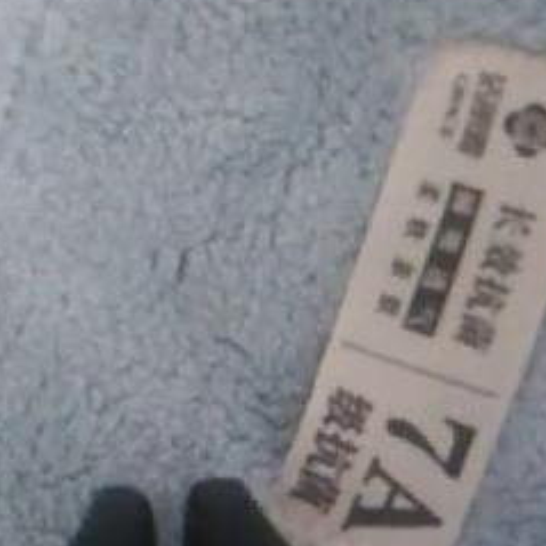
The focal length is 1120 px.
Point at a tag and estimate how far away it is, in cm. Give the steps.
Position in the image: (458, 266)
Endpoints: (353, 275), (534, 339)
Span in the image = √((534 − 353)² + (339 − 275)²) = 192 px
Actual span ≈ 2.1 cm
Depth = focal length × actual span ÷ span in the image = 1120 × 2.1 ÷ 192 = 12.2 cm
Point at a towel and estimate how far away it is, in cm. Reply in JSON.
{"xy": [138, 46], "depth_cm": 13.4}
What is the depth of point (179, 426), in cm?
13.4
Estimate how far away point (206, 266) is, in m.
0.133
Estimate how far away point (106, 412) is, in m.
0.136
